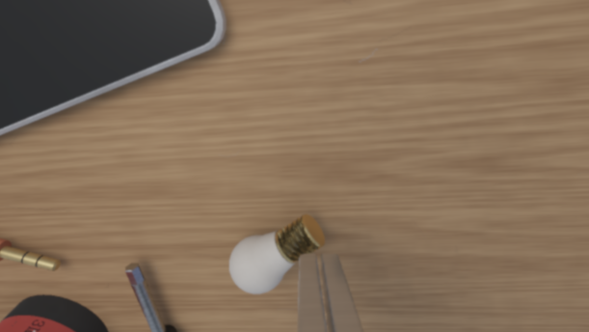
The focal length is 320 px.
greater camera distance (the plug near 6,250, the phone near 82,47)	The plug
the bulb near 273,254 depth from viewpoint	14.3 centimetres
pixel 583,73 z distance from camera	12.3 centimetres
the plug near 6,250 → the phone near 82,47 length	12.7 centimetres
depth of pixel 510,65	12.3 centimetres
